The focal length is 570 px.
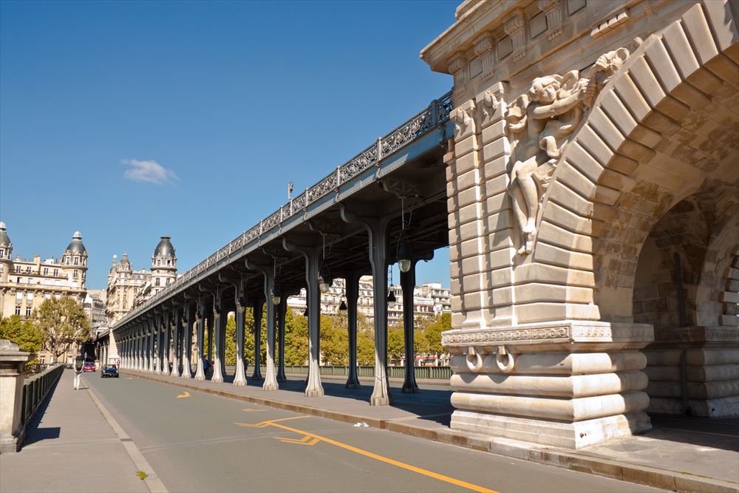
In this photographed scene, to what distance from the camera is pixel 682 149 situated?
10000mm

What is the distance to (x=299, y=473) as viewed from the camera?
886 cm

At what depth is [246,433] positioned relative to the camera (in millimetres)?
13641

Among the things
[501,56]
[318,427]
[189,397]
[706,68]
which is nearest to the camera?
[706,68]

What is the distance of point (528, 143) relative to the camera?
1118cm

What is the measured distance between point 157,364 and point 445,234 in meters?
52.4

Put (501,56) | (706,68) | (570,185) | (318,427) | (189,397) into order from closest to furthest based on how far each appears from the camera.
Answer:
1. (706,68)
2. (570,185)
3. (501,56)
4. (318,427)
5. (189,397)

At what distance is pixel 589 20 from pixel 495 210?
3.84 m

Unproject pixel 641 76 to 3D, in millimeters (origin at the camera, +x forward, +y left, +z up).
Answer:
(9086, -4333, 2704)

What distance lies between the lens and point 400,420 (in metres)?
14.1

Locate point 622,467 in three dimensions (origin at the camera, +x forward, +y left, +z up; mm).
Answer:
(7941, -3520, -3073)

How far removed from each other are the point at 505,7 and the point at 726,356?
9.97 meters

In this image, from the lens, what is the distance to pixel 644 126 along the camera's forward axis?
934cm

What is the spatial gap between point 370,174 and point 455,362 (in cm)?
729

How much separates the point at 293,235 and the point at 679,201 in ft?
52.2

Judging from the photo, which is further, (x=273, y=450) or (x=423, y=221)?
(x=423, y=221)

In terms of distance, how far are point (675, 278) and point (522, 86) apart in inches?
249

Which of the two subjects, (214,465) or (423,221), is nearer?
(214,465)

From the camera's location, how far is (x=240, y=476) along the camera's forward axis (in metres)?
8.69

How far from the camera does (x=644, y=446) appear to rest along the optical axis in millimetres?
9422

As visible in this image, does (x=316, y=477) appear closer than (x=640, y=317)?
Yes

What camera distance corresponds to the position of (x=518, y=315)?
10898 millimetres

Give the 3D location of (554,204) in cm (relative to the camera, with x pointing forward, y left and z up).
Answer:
(1042, -338, 77)
